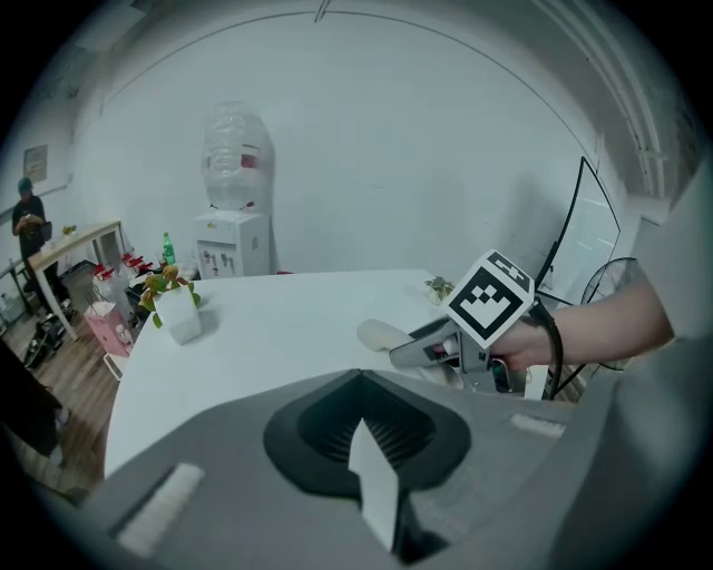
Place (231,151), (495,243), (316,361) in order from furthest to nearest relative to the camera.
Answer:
1. (495,243)
2. (231,151)
3. (316,361)

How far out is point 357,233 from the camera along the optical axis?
89.1 centimetres

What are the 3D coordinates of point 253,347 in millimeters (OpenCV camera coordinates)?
(-171, 103, 243)

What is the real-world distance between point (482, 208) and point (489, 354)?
1019 mm

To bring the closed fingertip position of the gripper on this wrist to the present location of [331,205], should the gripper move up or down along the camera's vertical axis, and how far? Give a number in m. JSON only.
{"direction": "up", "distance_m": 0.473}

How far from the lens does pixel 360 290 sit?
468 millimetres

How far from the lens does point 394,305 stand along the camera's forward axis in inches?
17.04

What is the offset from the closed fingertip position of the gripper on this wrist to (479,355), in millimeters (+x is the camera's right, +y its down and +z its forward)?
(121, 20, 36)

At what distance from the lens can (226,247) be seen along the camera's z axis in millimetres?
638

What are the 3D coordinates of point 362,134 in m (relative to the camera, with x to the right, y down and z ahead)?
(0.027, -0.729, 0.644)

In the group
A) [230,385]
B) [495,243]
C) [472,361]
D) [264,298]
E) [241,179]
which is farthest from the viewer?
[495,243]

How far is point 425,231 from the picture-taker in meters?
0.873

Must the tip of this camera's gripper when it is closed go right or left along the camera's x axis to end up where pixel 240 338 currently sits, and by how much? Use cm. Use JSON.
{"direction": "left", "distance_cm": 20.9}

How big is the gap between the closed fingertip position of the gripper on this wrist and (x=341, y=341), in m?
0.200

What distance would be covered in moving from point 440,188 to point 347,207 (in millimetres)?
506

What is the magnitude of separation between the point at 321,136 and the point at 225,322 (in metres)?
0.885

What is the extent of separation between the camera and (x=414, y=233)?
88.3cm

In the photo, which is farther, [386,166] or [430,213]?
[430,213]

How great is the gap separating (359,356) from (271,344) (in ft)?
0.499

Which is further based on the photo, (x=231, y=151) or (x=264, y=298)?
(x=231, y=151)

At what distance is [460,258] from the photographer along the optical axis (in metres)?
0.941

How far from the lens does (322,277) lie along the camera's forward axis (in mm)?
485

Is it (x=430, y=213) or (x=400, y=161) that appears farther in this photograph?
(x=430, y=213)

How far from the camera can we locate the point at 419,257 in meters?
0.947

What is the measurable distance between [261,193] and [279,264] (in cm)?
42.5

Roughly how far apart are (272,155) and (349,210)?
1.656ft

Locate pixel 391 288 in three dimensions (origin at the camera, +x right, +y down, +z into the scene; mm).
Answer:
(106, 9, 507)
